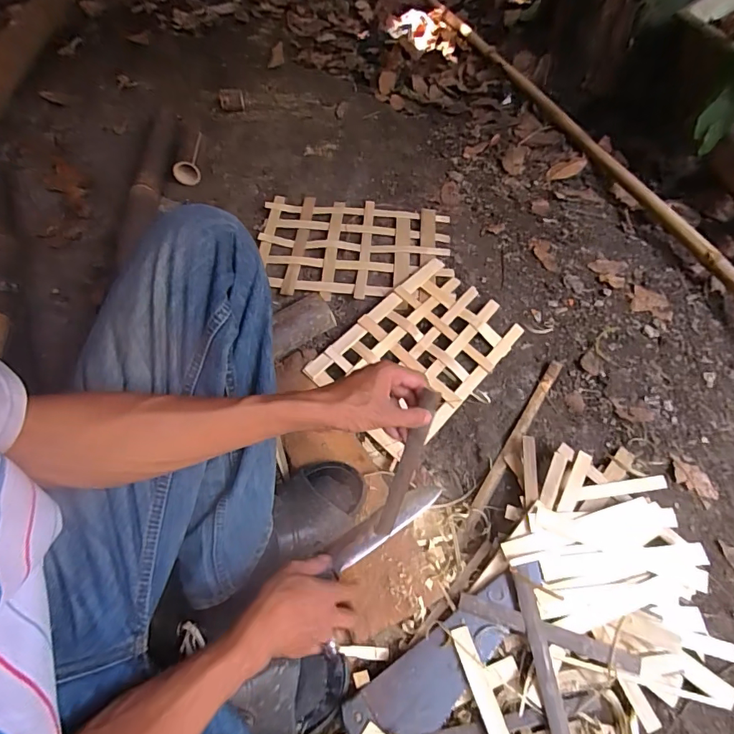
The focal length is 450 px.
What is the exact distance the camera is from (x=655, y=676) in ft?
1.82

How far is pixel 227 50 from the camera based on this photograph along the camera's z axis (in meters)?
1.27

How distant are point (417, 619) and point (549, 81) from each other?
142.6 cm

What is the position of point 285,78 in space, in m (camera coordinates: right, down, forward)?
(-0.220, -0.776, 1.198)

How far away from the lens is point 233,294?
439 mm

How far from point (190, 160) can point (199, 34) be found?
2.124 ft

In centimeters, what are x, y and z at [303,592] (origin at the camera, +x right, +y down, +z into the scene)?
(-6.7, 23.6, 46.6)

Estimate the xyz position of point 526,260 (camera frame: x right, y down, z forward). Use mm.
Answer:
(327, -219, 913)

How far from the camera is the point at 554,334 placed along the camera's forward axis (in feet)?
2.71

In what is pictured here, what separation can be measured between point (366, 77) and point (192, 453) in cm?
127.4

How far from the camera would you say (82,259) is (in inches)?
34.75

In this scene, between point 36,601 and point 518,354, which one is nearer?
point 36,601

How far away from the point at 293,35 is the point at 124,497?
1583 millimetres

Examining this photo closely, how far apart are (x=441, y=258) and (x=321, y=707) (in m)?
0.75

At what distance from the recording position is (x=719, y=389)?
765 millimetres

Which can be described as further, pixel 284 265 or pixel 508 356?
pixel 284 265

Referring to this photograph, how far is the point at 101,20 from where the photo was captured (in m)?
1.31

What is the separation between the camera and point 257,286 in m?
0.48

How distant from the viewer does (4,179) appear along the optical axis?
98.8 cm

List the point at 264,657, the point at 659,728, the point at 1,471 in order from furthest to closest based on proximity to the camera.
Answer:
the point at 659,728
the point at 264,657
the point at 1,471

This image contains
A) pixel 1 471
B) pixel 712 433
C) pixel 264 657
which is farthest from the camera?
pixel 712 433

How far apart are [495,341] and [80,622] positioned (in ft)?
2.29

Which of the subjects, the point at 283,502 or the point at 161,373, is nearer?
the point at 161,373
